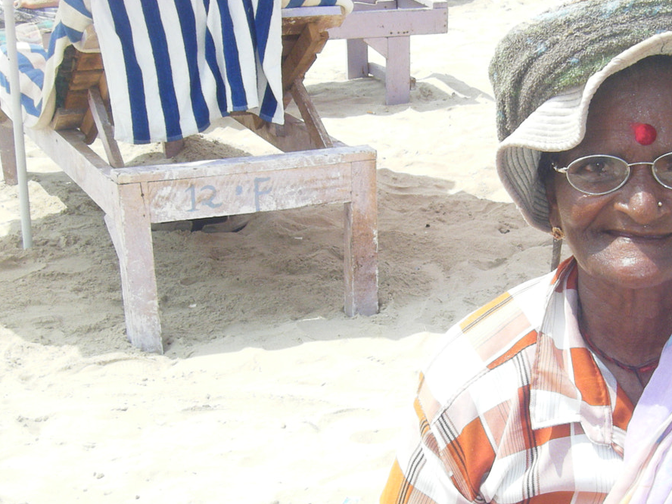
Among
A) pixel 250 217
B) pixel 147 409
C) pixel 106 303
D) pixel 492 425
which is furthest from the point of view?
pixel 250 217

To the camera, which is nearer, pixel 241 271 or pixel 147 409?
pixel 147 409

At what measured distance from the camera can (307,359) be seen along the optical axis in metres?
3.98

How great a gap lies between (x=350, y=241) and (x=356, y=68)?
383cm

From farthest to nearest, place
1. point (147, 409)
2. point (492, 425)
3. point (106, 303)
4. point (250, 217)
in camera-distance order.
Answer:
point (250, 217) > point (106, 303) > point (147, 409) > point (492, 425)

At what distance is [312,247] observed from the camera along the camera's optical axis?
16.7ft

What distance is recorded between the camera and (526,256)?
15.7ft

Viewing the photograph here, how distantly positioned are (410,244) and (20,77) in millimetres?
1749

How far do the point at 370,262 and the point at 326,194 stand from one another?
0.29 metres

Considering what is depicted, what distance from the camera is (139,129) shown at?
430 cm

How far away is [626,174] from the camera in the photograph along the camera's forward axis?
4.75 feet

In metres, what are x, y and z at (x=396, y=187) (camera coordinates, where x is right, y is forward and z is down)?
(0.30, 5.71, -0.31)

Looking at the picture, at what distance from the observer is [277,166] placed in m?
4.17

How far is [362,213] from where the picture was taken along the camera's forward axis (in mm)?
4276

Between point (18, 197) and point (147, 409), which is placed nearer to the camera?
point (147, 409)

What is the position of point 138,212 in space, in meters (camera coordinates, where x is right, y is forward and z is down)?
(-0.65, 4.06, -0.13)

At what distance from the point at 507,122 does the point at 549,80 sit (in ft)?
0.37

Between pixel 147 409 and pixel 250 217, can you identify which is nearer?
pixel 147 409

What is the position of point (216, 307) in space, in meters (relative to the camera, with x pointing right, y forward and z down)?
(-0.45, 4.50, 0.21)

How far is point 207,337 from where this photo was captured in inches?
166

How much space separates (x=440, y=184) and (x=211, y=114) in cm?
164

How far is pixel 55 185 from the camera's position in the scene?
19.7 ft

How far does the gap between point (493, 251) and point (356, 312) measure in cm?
81
